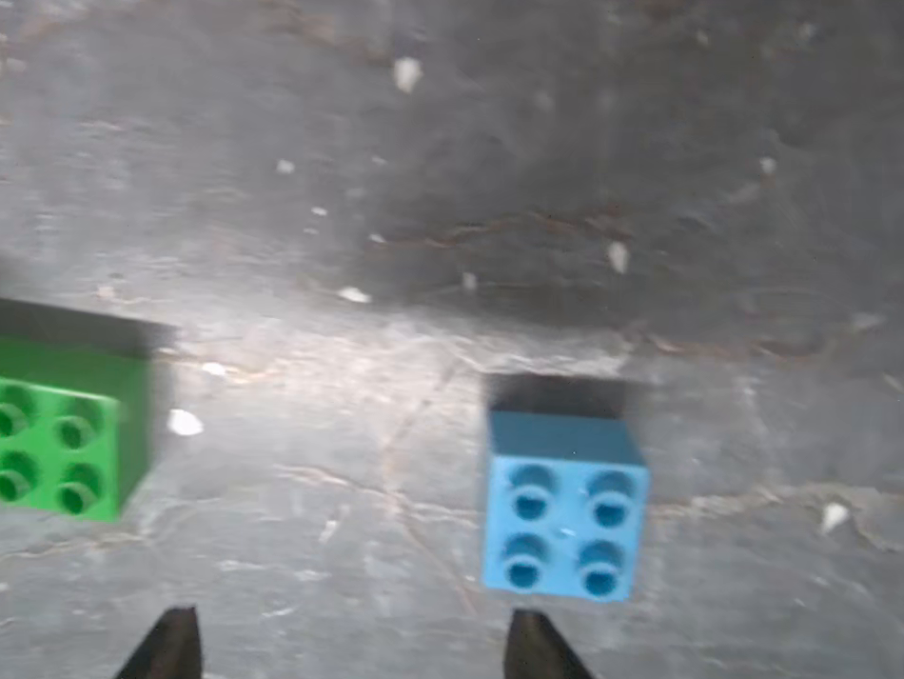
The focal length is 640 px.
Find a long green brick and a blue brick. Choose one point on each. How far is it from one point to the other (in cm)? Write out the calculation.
Long green brick: at (29, 417), depth ~ 14.6 cm
Blue brick: at (569, 476), depth ~ 13.5 cm
Gap across the image ~ 12.0 cm
Depth gap = 14.6 - 13.5 = 1.1 cm
Total distance = sqrt(gap across the image**2 + depth gap**2) = sqrt(12.0**2 + 1.1**2) = 12.1 cm
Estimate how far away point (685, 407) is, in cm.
14.8
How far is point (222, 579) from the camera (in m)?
0.177
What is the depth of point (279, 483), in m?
0.167
